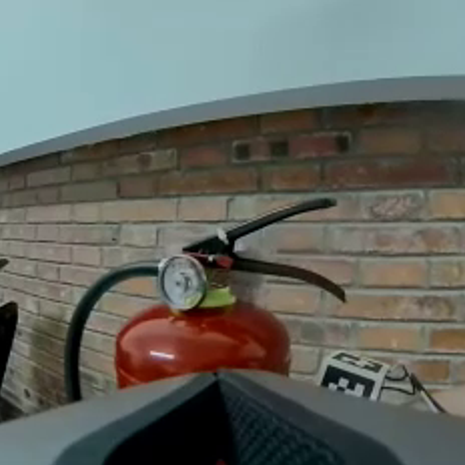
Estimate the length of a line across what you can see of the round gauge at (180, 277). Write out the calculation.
Real size ≈ 3.9 cm
Edge pixels: (173, 255), (192, 310)
Size in pixels = sqrt((192 - 173)^2 + (310 - 255)^2) = 58 px
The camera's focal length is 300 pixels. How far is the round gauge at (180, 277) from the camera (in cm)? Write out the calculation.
Depth = focal length * real size / size in pixels = 300 * 3.9 / 58 = 20.2 cm
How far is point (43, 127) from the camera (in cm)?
66.0
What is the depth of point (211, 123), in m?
0.636
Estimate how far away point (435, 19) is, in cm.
32.4
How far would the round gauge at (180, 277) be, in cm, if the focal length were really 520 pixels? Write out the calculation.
Depth = focal length * real size / size in pixels = 520 * 3.9 / 58 = 35.0 cm
